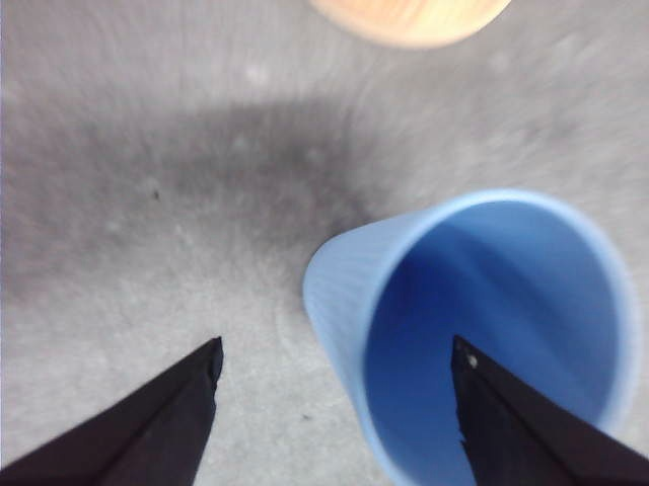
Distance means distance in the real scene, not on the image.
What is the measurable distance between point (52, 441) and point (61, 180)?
0.137m

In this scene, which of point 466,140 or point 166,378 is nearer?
point 166,378

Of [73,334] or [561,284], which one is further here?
[73,334]

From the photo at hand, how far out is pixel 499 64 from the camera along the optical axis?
0.243 m

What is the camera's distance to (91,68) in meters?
0.187

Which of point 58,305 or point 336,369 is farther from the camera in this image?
point 58,305

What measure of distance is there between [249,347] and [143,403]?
0.120m

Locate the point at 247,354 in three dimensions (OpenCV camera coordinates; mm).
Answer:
(-41, 51, 210)

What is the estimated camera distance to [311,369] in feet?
0.721

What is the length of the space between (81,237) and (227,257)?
5.8 cm

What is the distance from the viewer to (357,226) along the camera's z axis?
0.730 feet

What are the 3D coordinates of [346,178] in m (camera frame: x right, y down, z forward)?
(0.004, -0.031, 0.220)

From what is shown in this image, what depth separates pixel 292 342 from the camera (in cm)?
21.6

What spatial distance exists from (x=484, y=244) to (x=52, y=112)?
0.175 m

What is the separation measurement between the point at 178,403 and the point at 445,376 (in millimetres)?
104

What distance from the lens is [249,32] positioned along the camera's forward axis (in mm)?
205

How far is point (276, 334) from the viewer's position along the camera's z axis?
0.214 metres

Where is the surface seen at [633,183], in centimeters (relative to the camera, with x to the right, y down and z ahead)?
(17.3, -3.4, 27.2)

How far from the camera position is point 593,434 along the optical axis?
0.267 ft

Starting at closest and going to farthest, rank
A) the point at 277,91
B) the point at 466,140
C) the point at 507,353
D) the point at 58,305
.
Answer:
the point at 507,353 < the point at 58,305 < the point at 277,91 < the point at 466,140

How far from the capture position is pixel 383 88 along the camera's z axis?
0.224 meters

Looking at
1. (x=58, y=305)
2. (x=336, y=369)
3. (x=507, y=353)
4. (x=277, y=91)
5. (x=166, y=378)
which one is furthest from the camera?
(x=277, y=91)

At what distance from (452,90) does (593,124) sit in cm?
9.0
